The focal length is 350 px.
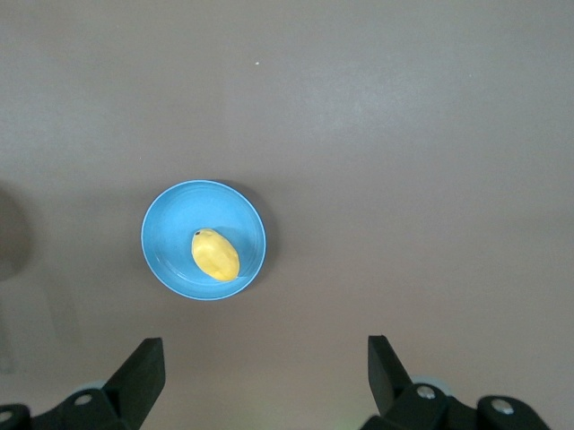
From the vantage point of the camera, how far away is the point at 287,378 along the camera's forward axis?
2.043 ft

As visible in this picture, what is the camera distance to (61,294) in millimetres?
598

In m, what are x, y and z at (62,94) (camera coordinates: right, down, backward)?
(-0.346, -0.186, -0.525)

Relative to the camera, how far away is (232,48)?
50.3cm

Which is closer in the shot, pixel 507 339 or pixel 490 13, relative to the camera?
pixel 490 13

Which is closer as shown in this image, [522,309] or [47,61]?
[47,61]

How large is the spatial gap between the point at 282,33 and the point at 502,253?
1.599 ft

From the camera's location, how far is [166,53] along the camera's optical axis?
0.51 metres

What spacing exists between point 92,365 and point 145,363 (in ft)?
2.05

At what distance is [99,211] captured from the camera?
0.56 metres

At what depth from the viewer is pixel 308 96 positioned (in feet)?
1.69

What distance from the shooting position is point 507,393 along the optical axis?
61.7 centimetres

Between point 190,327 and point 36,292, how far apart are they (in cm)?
27.5

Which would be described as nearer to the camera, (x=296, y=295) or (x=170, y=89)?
(x=170, y=89)

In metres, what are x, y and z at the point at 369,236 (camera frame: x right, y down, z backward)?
(0.128, 0.032, -0.560)

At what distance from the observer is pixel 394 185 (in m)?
0.54

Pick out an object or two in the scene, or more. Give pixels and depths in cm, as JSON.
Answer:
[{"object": "plate", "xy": [162, 242], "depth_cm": 56.5}, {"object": "potato", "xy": [216, 254], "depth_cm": 51.5}]

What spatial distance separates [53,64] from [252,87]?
0.988ft
